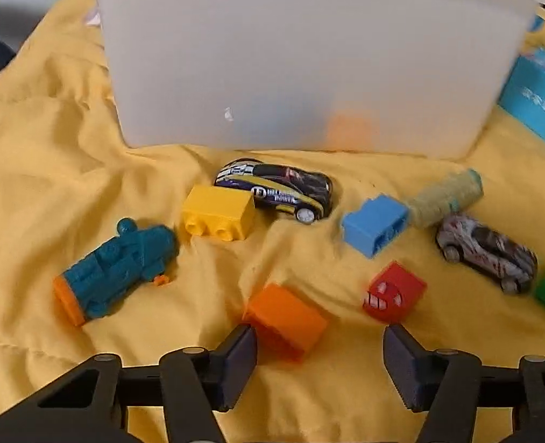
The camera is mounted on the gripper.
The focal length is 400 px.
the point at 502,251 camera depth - 19.2 centimeters.
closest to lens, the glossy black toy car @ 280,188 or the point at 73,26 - The glossy black toy car @ 280,188.
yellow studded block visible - Yes.
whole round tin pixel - Not found.
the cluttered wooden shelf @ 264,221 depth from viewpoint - No cluttered wooden shelf in this image.
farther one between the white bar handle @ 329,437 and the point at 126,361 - Not found.
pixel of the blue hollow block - 374,225
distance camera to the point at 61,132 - 23.4 centimeters.
